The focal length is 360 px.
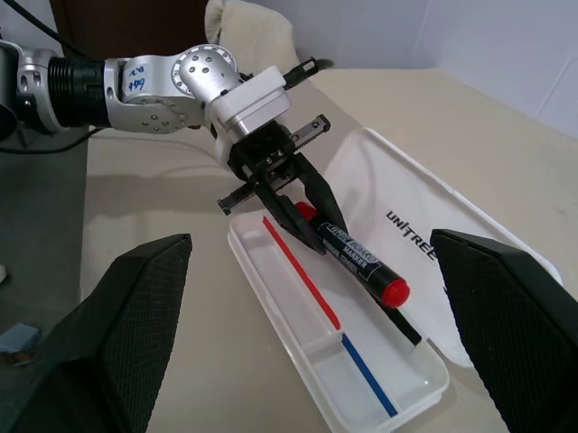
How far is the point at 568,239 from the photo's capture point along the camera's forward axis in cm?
38.0

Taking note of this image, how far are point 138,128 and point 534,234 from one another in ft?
1.359

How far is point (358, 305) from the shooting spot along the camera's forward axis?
10.88 inches

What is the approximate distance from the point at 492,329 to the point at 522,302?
0.012 meters

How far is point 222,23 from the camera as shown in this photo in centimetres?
112.7

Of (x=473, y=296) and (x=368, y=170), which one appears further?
(x=368, y=170)

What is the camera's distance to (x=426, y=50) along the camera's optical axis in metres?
0.839

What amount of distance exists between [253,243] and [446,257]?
0.230 meters

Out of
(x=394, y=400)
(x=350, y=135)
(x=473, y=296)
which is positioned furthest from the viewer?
(x=350, y=135)

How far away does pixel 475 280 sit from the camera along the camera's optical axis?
3.11 inches

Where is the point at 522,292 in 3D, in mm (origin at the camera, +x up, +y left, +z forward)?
(-14, -44, 64)

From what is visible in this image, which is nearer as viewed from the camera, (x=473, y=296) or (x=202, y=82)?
(x=473, y=296)

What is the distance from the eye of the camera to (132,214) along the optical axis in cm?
33.1

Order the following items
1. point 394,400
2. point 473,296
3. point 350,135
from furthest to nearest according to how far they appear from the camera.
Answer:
point 350,135
point 394,400
point 473,296

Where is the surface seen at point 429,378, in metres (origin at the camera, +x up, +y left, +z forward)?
(-0.109, -0.097, 0.235)

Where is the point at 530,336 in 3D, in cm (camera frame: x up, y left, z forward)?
(-2.2, -4.4, 6.3)

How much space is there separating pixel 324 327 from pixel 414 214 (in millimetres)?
109

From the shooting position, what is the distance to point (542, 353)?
6.1cm

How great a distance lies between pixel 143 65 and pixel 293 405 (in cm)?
27.5

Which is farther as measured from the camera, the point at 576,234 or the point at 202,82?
the point at 576,234

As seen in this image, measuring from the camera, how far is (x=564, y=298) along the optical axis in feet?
0.209

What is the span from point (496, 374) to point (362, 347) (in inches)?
7.33

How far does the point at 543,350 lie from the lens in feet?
0.198
